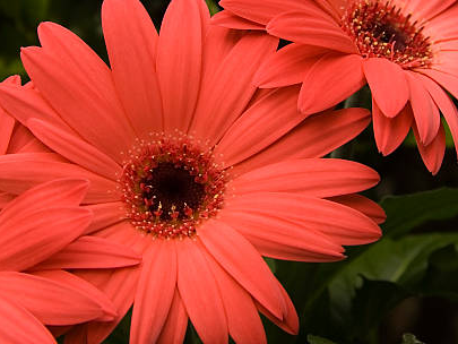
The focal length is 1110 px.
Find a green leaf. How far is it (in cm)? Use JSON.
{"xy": [450, 274], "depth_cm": 33.2}
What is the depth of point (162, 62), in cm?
24.5
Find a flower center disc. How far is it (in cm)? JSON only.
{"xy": [172, 187], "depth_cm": 26.6}
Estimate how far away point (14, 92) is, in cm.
22.9
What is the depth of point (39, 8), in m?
0.343
